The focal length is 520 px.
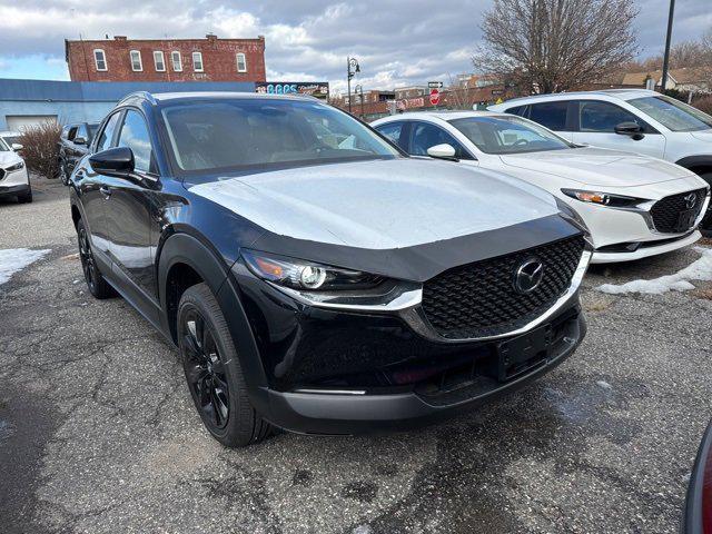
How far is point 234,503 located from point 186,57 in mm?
53531

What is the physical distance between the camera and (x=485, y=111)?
22.1 ft

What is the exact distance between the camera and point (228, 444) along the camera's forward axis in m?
2.44

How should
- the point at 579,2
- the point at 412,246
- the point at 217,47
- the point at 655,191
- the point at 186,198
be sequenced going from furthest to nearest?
1. the point at 217,47
2. the point at 579,2
3. the point at 655,191
4. the point at 186,198
5. the point at 412,246

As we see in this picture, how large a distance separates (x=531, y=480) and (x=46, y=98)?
41.7 meters

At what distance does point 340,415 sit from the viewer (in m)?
1.96

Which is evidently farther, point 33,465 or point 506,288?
point 33,465

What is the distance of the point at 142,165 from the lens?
310 centimetres

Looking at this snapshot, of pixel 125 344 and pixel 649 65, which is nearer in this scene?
pixel 125 344

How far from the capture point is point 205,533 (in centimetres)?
205

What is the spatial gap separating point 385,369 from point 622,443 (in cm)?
138

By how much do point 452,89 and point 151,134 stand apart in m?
32.8

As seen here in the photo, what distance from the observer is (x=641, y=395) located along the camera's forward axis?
292 centimetres

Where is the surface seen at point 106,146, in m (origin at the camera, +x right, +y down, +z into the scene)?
(-2.04, -0.99, 4.24)

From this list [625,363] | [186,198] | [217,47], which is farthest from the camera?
[217,47]

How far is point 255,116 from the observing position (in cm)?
330

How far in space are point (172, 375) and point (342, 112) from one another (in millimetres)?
2240

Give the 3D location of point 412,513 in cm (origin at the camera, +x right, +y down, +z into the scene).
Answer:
(23, 100, 211)

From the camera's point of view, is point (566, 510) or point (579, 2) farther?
point (579, 2)

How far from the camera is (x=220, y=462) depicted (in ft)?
8.06

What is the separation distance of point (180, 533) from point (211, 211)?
1.32 metres

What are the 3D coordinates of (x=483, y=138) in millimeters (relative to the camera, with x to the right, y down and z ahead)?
(1415, -1427, 5773)

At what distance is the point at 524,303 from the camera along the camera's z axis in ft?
7.18
